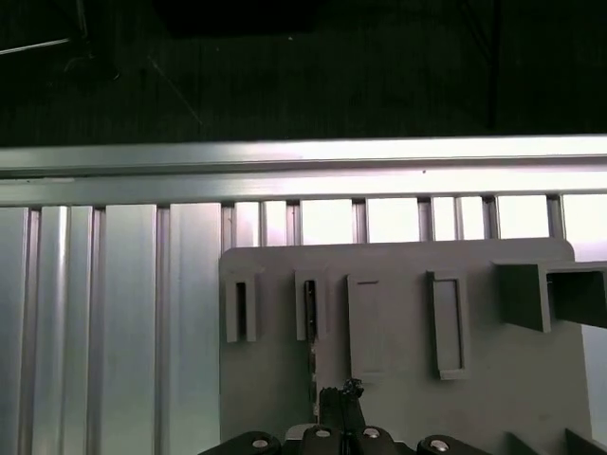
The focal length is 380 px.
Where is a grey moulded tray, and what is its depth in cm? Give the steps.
Position in the image: (458, 334)
Edges: (221, 346), (582, 346)
Size in pixels = 582 - 221 = 361 px
True size ≈ 20.8 cm
Distance from the camera = focal length · true size / size in pixels = 380 · 20.8 / 361 = 21.9 cm
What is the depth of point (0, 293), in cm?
21.7
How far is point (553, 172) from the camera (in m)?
0.226
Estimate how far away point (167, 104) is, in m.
1.010
